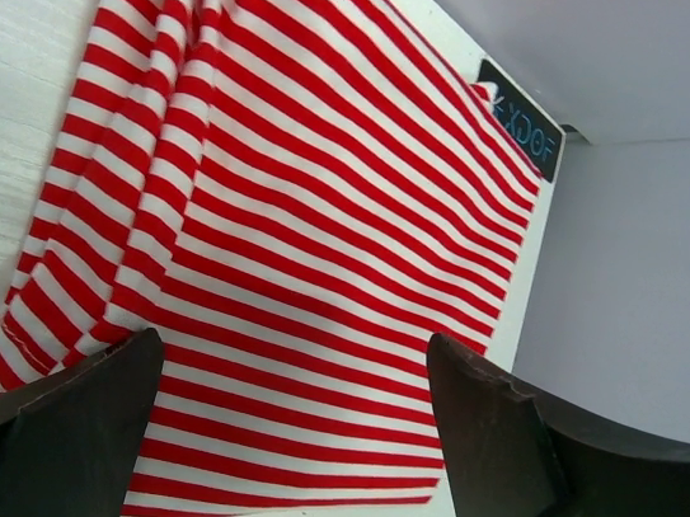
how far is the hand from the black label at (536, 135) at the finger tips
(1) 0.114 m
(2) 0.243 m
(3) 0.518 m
(2)
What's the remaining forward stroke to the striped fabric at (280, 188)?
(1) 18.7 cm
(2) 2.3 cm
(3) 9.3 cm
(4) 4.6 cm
(4)
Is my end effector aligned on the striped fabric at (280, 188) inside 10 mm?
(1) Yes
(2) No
(2)
